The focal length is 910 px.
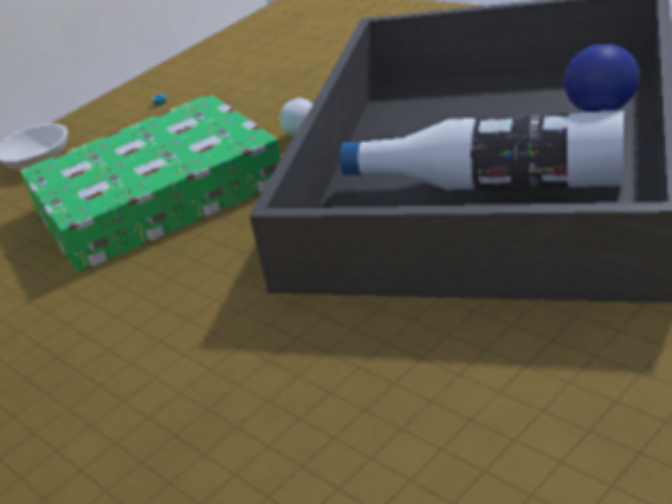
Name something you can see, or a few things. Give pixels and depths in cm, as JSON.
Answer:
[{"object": "bowl", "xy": [32, 145], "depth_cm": 105.9}, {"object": "ball", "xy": [600, 79], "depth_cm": 76.2}]

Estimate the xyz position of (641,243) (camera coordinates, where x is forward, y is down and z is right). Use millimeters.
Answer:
(637, -5, 200)

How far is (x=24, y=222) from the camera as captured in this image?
3.002ft

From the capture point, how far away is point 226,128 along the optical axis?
90.5 centimetres

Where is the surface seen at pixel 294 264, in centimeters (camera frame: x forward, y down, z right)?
(71.7, 1.0, -3.3)

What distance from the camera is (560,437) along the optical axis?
0.571 m

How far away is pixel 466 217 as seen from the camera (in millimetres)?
656

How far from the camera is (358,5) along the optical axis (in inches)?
50.23

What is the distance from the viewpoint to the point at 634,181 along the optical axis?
78.8cm

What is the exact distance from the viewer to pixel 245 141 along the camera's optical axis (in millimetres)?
873

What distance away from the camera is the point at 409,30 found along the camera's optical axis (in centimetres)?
100.1

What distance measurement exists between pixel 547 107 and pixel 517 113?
28mm

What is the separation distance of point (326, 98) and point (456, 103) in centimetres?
17.0

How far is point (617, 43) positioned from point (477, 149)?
0.275 metres

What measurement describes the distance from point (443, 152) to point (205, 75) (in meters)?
0.480
